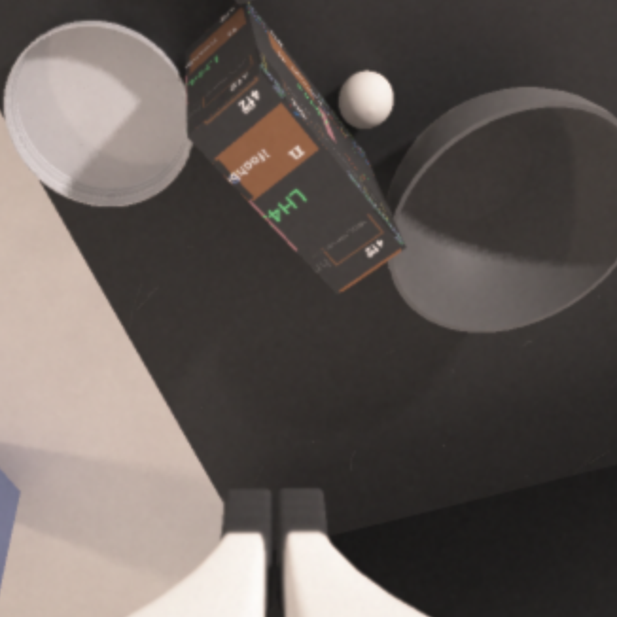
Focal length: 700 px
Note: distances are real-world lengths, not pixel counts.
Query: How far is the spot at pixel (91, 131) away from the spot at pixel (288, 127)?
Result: around 18.1 centimeters
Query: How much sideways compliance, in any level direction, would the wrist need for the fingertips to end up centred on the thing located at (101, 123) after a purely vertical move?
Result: around 11.9 centimeters
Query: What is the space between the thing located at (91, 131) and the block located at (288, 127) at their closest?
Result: around 0.7 centimeters
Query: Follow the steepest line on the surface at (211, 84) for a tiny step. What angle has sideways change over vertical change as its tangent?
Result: around 0°
